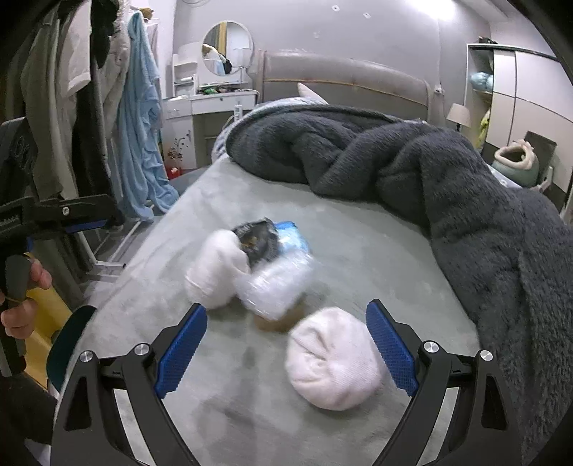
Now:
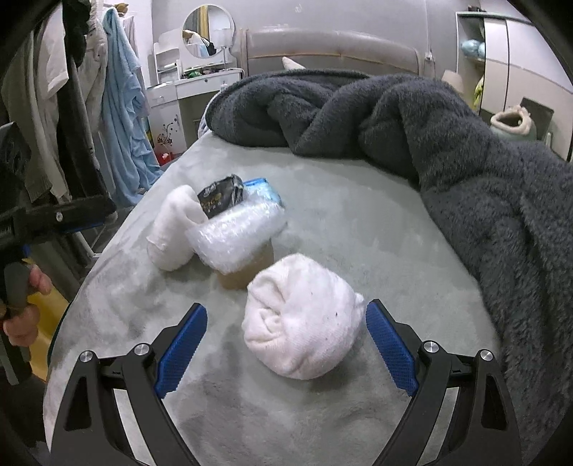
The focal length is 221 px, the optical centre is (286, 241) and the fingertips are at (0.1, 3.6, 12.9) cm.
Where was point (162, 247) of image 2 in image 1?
[207, 292]
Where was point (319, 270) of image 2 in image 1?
[358, 324]
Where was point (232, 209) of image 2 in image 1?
[275, 260]
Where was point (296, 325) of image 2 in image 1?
[342, 370]
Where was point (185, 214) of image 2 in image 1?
[233, 263]
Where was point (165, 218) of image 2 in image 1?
[212, 264]
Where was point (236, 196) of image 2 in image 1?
[273, 243]
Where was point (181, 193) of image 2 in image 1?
[226, 241]
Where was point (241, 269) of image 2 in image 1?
[284, 317]
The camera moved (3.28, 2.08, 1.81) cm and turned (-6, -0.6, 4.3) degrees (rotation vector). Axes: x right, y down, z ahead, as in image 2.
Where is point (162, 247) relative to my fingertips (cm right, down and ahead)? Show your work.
Match in image 1: (207, 292)
Lens distortion: too large to triangulate
Depth by eye ≈ 13.6 cm
Right of the camera ≈ -8.6 cm
Down from the camera ≈ 0.4 cm
From the fingertips = (right, down, depth) - fingertips = (-8.6, 0.4, 13.6) - (0.1, 3.6, 12.9) = (-8.7, -3.2, 0.7) cm
Between the fingers? no
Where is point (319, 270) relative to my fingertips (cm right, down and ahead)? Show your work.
Match in image 1: (358, 324)
Lens distortion: too large to triangulate
Depth by eye ≈ 11.4 cm
Right of the camera = (x - centre x) · depth / focal length = (319 - 286) · 11.4 / 221 = 1.7 cm
Down from the camera = (y - centre y) · depth / focal length = (270 - 241) · 11.4 / 221 = 1.5 cm
From the fingertips = (right, down, depth) - fingertips = (1.7, 1.5, 11.4) - (0.1, 3.6, 12.9) = (1.6, -2.1, -1.5) cm
Between the fingers? no
